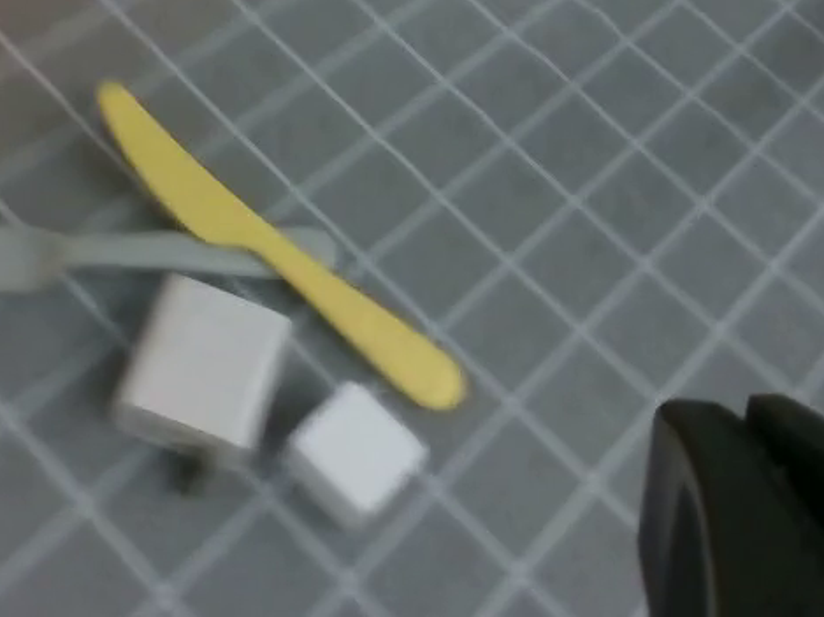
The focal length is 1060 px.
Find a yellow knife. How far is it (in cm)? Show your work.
Position in the image: (180, 181)
Edges: (103, 116), (455, 405)
Size in pixels = √((455 - 103)² + (405 - 116)²) = 455 px
True size ≈ 17.9 cm
Depth = focal length × true size / size in pixels = 1060 × 17.9 / 455 = 41.7 cm
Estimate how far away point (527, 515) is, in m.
0.393
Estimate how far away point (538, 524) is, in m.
0.391
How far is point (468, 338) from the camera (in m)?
0.427
